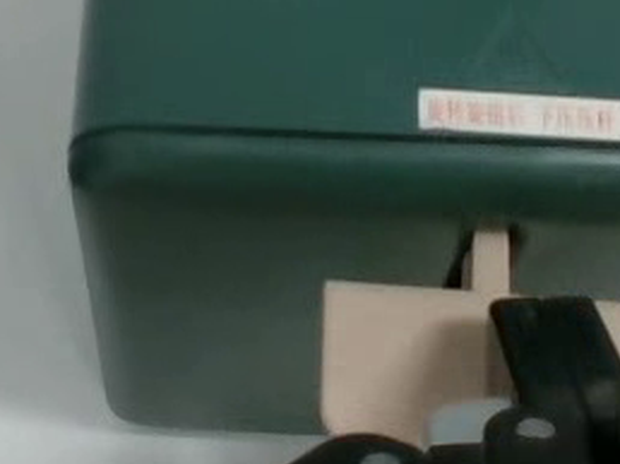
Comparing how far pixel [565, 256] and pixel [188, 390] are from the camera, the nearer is pixel [565, 256].
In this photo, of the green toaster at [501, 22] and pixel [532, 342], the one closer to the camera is pixel [532, 342].
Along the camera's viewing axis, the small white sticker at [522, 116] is 0.208 meters out.
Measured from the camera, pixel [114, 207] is 0.211 meters away.
